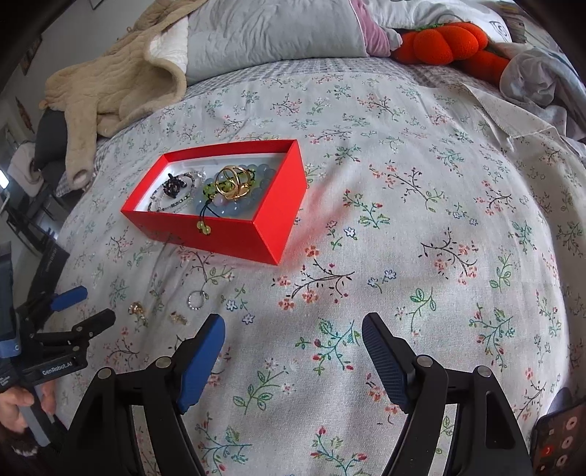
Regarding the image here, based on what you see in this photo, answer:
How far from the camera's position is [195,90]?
1.501 feet

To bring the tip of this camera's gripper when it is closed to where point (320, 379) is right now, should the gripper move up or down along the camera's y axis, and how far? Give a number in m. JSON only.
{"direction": "down", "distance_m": 0.042}

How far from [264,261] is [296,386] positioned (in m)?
0.098

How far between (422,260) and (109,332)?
0.319 m

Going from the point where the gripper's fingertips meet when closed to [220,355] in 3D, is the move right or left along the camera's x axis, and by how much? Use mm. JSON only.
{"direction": "left", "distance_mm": 56}

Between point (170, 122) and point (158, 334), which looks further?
point (170, 122)

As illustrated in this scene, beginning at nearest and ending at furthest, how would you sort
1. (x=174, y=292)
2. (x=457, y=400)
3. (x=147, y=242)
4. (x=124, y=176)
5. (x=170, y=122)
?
(x=457, y=400), (x=174, y=292), (x=147, y=242), (x=124, y=176), (x=170, y=122)

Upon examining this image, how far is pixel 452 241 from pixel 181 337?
0.779 ft

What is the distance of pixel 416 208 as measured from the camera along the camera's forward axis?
18.0 centimetres

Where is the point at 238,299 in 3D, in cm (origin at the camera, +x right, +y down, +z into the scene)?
(-4.3, 3.2, 17.0)

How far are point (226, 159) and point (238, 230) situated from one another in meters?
0.100

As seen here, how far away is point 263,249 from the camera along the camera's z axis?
0.527 feet

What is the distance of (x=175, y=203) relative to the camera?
0.610 feet

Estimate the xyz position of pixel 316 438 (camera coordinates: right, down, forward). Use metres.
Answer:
(0.014, 0.114, 0.108)

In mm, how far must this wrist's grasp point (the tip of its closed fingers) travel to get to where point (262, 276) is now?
56

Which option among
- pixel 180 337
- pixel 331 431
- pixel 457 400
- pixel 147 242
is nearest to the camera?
pixel 457 400

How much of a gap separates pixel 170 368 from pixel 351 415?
0.364ft

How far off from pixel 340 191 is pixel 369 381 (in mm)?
163

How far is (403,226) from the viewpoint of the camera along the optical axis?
174mm

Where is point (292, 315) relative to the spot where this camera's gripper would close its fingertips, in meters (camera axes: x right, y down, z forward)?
(-0.003, 0.004, 0.029)

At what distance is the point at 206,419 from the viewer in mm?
121

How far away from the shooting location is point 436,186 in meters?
0.188

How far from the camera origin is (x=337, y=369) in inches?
5.23

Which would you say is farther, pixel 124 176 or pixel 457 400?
pixel 124 176

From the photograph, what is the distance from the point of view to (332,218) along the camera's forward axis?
0.623 ft

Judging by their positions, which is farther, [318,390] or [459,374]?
[318,390]

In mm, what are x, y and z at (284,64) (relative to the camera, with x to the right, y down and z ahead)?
(-28, -552, 469)
